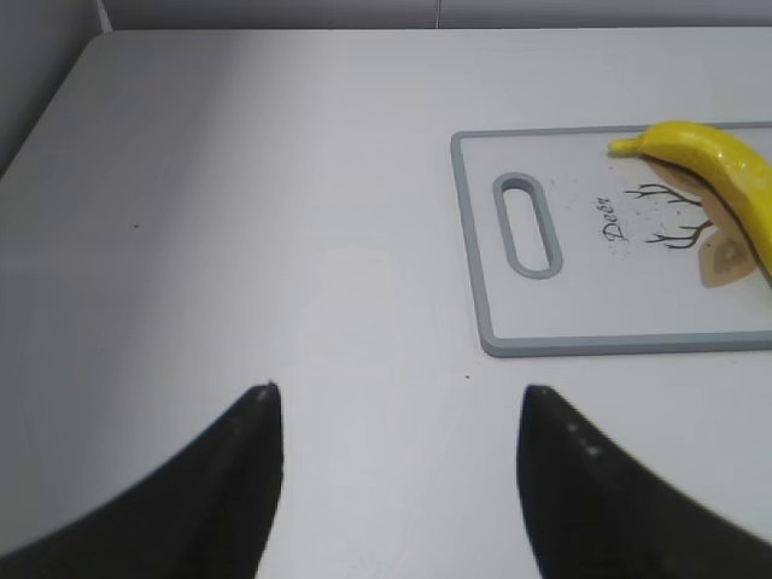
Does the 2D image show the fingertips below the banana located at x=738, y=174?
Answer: yes
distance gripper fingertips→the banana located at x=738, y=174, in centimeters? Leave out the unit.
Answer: 42.7
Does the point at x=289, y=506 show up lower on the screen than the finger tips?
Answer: yes
